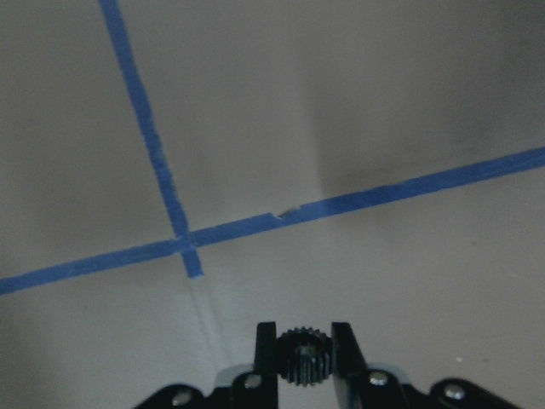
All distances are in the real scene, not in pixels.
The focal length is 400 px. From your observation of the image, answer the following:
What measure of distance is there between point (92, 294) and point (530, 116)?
0.270m

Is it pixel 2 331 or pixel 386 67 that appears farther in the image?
pixel 2 331

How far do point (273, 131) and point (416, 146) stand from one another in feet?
0.252

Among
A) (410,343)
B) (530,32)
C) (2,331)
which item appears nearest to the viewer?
(530,32)

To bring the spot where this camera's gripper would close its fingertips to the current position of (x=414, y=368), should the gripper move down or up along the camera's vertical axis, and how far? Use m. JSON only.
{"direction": "down", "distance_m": 0.040}

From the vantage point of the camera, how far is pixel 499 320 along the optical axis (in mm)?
225

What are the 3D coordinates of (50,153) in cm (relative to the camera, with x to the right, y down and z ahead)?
(-13.1, -3.0, 23.2)

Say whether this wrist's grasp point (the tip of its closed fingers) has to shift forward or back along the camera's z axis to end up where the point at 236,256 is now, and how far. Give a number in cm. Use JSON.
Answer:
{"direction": "forward", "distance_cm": 7.3}

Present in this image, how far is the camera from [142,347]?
0.827 feet

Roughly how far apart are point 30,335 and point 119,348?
0.062m

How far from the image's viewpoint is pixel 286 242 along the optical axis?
228mm

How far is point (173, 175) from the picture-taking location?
22.7cm

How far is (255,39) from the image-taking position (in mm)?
208

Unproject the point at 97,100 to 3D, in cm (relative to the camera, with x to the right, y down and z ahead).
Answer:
(-10.0, -5.8, 22.3)

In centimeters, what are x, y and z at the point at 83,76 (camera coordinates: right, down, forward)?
(-10.6, -7.2, 22.1)

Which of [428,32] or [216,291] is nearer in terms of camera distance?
[428,32]

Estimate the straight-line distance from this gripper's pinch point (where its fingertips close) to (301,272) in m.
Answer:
0.073

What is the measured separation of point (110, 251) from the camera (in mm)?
241

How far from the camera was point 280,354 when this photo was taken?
147 millimetres

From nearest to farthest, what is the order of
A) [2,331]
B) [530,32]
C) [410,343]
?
[530,32] → [410,343] → [2,331]

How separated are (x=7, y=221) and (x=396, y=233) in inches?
9.23

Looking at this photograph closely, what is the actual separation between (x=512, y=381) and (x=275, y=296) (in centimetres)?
14.8

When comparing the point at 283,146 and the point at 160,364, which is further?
the point at 160,364

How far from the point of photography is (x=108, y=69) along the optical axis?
219 millimetres

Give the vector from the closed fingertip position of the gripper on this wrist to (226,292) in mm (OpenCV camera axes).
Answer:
(-41, -5, 78)

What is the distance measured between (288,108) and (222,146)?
4.2cm

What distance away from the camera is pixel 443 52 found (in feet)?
0.657
